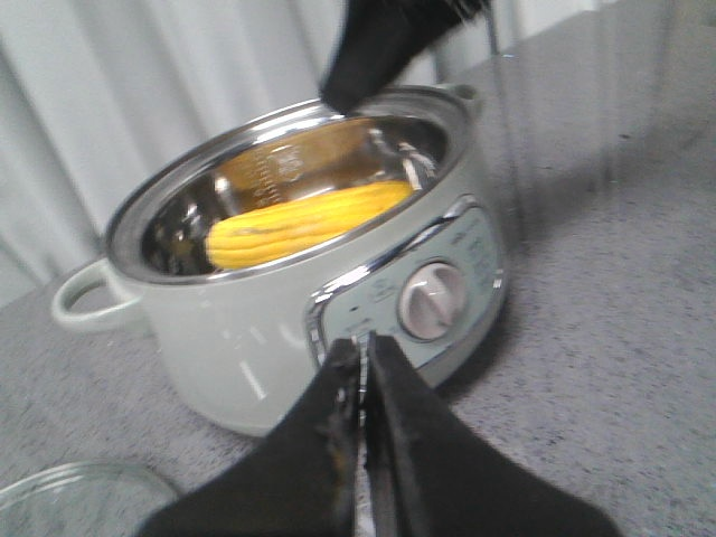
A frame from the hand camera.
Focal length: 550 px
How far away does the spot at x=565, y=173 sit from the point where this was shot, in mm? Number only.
520

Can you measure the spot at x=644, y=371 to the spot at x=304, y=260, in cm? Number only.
20.8

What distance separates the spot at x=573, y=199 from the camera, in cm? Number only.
48.1

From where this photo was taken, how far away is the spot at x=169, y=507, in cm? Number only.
5.6

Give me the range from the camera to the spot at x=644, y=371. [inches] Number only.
12.5

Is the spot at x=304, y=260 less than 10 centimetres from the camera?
Nope.

